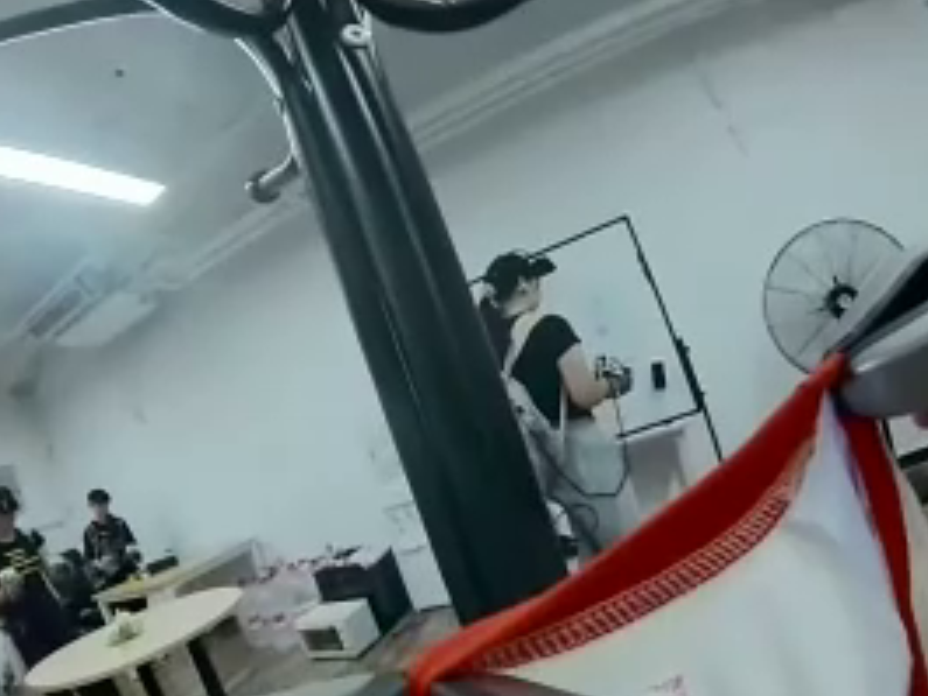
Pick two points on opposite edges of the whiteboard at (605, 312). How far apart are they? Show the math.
Physical size ≈ 90.3 cm
Endpoints: (578, 234), (646, 429)
Size in pixels = √((646 − 578)² + (429 − 234)²) = 207 px
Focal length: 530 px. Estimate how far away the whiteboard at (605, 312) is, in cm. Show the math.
Distance = focal length × physical size / size in pixels = 530 × 90.3 / 207 = 231.2 cm
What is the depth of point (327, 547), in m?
3.661
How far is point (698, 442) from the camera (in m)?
2.462
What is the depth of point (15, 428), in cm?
463.4
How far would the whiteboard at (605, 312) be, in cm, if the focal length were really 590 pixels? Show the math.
Distance = focal length × physical size / size in pixels = 590 × 90.3 / 207 = 257.4 cm
